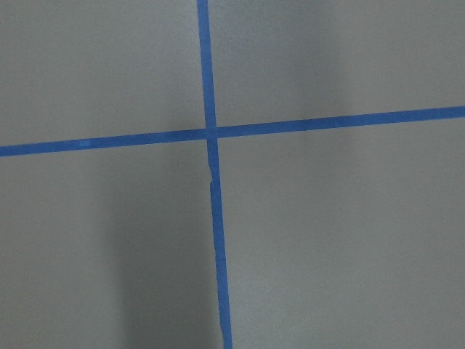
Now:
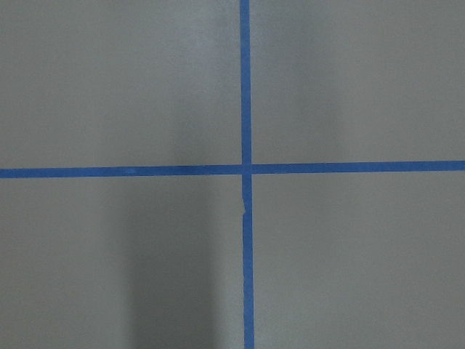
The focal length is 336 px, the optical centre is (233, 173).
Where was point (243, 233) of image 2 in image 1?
[211, 203]
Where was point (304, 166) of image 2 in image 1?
[274, 125]
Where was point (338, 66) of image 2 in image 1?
[307, 11]
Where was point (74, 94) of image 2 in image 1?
[19, 63]
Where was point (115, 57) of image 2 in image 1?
[59, 18]
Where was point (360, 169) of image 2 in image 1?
[335, 126]
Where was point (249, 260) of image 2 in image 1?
[220, 232]
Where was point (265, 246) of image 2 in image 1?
[236, 215]
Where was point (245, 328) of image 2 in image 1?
[219, 303]
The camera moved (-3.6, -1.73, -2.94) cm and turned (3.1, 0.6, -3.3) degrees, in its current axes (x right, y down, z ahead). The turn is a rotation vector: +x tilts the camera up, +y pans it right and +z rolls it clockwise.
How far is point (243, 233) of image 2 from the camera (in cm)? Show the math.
Match in image 1: (211, 203)
Lens distortion: small
With the camera's turn undone = (211, 203) rotated by (-3.1, -0.6, 3.3) degrees = (205, 220)
Shift in x = 205 − 243 = -38 px
Pixels from centre = 205 − 233 = -28 px
Depth = (focal length × move right − pixels from centre × move ahead) / shift = (336 × (-3.6) − (-28) × (-2.94)) / (-38) = (-1209.6 − 82.32) / (-38) = -1291.92 / (-38) = 34.0 cm
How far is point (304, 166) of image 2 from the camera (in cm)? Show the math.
Match in image 1: (274, 125)
Lens distortion: small
With the camera's turn undone = (274, 125) rotated by (-3.1, -0.6, 3.3) degrees = (272, 146)
Shift in x = 272 − 304 = -32 px
Pixels from centre = 272 − 233 = 39 px
Depth = (focal length × move right − pixels from centre × move ahead) / shift = (336 × (-3.6) − 39 × (-2.94)) / (-32) = (-1209.6 − (-114.66)) / (-32) = -1094.94 / (-32) = 34.2 cm
